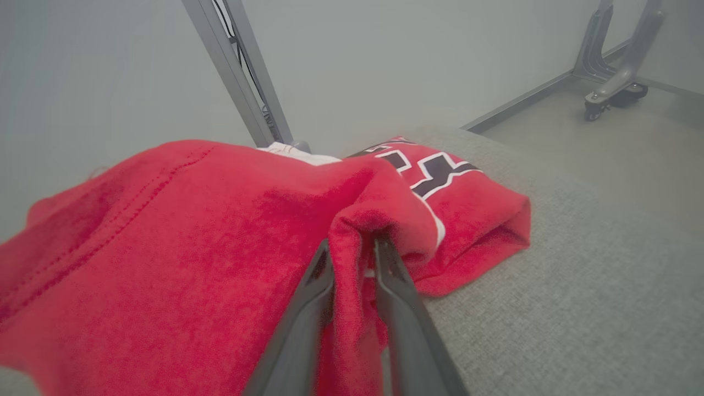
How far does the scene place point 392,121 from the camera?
60.3 centimetres

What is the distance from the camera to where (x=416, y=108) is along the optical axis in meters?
0.60

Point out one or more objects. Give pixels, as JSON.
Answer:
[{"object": "red garment", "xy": [164, 247]}]
